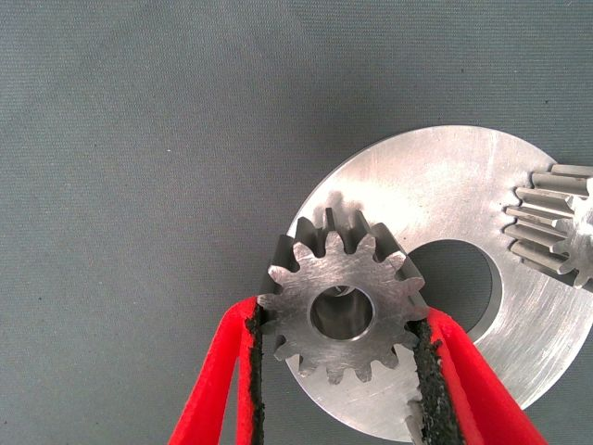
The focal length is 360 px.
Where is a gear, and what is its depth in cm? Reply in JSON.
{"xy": [345, 298], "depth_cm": 10.2}
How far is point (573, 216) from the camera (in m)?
0.10
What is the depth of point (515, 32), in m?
0.12
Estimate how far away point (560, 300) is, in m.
0.14
